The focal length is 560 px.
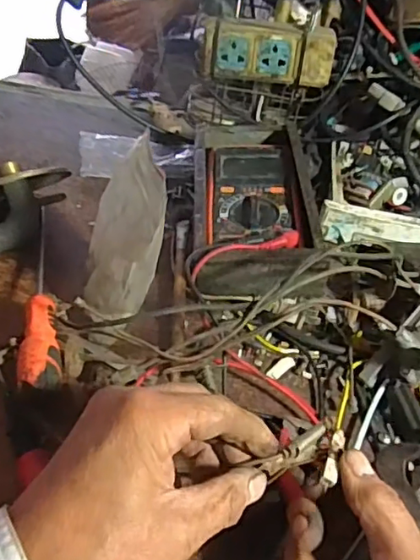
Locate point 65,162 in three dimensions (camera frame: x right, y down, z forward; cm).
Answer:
(-15.0, -12.1, 57.4)

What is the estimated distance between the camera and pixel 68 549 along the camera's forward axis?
0.753 feet

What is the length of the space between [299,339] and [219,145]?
9.04 inches

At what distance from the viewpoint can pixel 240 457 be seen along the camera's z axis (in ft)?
0.993

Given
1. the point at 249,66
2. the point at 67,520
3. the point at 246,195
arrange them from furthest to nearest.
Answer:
the point at 249,66, the point at 246,195, the point at 67,520

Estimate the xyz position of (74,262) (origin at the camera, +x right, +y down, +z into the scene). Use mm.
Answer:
(-118, -15, 486)

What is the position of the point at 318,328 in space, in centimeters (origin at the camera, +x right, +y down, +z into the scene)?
(9.1, 4.1, 47.0)

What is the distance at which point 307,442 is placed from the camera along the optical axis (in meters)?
0.306

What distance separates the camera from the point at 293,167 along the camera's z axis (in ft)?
1.728

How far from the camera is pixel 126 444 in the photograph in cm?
24.6

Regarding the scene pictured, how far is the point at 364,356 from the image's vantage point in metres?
0.438

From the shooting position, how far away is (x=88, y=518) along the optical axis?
23.4 cm

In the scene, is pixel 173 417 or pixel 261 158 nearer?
pixel 173 417

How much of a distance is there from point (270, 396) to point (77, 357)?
14.5 centimetres

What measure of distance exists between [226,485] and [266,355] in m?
0.181

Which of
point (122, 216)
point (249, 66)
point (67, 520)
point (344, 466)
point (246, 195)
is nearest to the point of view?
point (67, 520)

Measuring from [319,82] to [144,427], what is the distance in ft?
1.463

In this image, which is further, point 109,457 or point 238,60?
point 238,60

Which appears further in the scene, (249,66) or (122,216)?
(249,66)

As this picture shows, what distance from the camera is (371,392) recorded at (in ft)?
1.407

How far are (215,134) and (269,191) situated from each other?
0.344ft

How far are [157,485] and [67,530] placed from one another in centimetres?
4.1

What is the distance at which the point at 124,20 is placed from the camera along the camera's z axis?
2.015 meters
